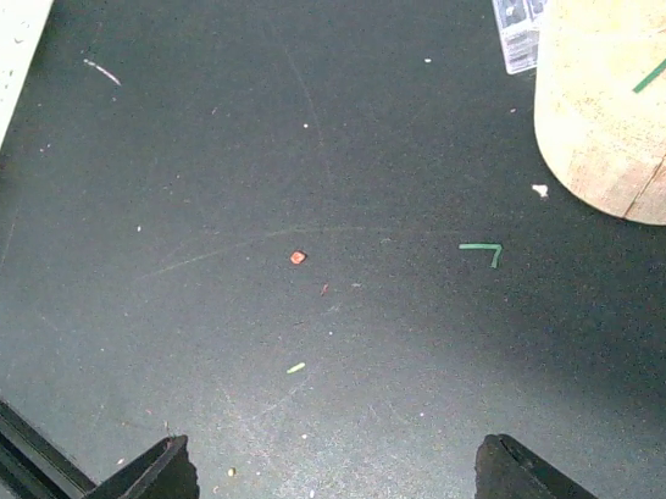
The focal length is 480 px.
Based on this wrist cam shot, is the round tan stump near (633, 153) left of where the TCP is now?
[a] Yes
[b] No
b
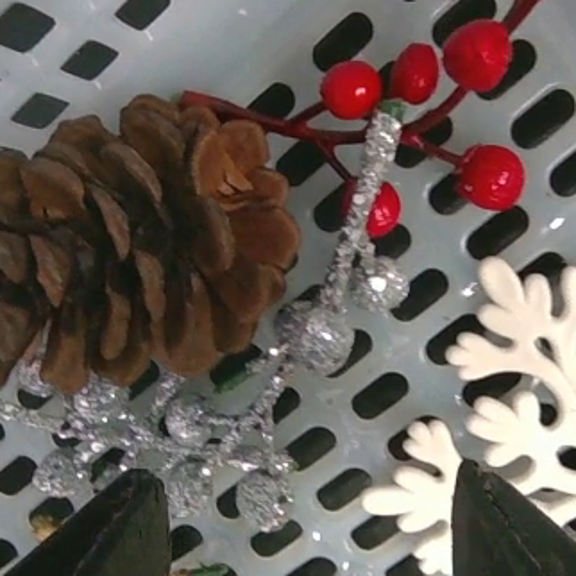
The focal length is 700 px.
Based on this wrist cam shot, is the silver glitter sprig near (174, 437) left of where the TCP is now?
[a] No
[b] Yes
b
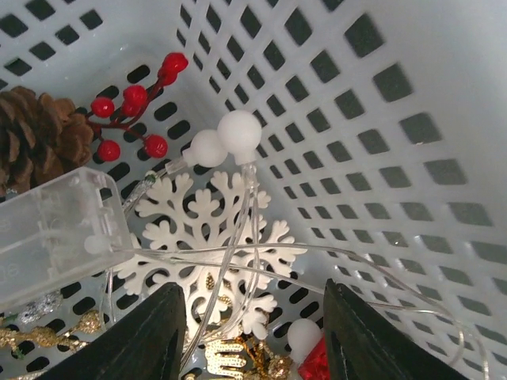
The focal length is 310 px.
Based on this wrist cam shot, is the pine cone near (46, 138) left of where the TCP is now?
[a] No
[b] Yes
b
